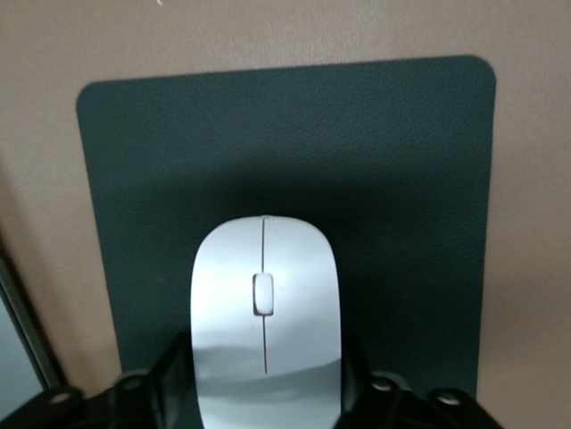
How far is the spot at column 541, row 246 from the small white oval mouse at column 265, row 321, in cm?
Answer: 11.4 centimetres
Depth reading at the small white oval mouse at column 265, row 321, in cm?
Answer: 12.5 centimetres
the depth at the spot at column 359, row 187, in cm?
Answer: 13.6 centimetres
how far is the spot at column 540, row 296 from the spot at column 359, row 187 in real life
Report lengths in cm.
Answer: 8.9 centimetres
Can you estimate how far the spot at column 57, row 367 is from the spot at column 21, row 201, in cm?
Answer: 7.8 centimetres
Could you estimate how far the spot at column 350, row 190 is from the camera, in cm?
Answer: 13.6 centimetres
